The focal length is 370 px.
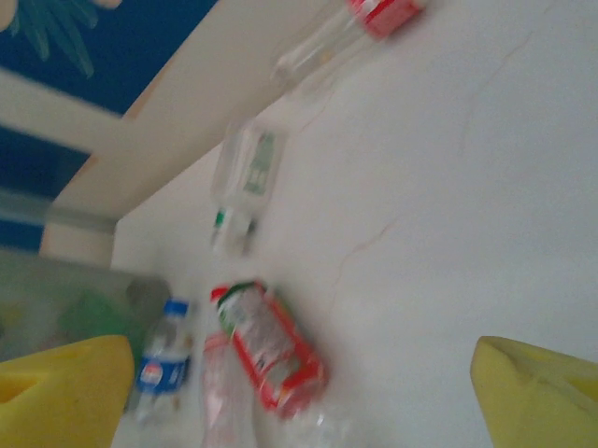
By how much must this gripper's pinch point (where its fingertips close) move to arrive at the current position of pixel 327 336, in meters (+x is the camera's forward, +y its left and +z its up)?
(0.246, -0.027, -0.071)

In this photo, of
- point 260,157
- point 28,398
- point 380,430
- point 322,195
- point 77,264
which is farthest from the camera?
point 77,264

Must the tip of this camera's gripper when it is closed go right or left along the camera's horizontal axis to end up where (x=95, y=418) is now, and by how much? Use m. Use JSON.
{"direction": "left", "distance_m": 0.046}

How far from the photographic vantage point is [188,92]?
19.44 inches

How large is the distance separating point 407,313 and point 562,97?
0.605ft

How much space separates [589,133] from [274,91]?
1.193 ft

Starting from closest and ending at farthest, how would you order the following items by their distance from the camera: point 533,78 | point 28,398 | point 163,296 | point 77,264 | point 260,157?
point 28,398
point 533,78
point 260,157
point 77,264
point 163,296

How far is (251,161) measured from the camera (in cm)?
41.6

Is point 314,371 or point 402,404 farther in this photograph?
point 314,371

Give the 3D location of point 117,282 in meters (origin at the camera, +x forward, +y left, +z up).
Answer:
(0.551, 0.272, -0.088)

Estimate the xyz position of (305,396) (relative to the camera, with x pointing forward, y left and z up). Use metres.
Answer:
(0.296, -0.006, -0.140)

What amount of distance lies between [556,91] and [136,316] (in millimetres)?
552

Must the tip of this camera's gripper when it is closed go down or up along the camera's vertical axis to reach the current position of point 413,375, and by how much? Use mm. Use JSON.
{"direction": "down", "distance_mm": 80}

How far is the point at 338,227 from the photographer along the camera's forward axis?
0.359 m

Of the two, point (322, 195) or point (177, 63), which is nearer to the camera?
point (322, 195)

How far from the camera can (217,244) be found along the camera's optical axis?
0.427 meters

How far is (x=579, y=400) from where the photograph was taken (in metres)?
0.062

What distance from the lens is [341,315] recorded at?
0.334m

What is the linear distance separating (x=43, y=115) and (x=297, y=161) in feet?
1.266

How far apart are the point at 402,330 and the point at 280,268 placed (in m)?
0.160

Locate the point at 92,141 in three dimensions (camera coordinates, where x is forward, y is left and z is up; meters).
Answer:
(0.587, 0.329, 0.133)

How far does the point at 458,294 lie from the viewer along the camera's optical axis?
263 millimetres

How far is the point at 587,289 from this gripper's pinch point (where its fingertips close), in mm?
205

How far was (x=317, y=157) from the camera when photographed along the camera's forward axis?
40.2cm

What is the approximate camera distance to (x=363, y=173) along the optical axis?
13.80 inches

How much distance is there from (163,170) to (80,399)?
65.5 cm

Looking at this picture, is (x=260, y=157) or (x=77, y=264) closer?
(x=260, y=157)
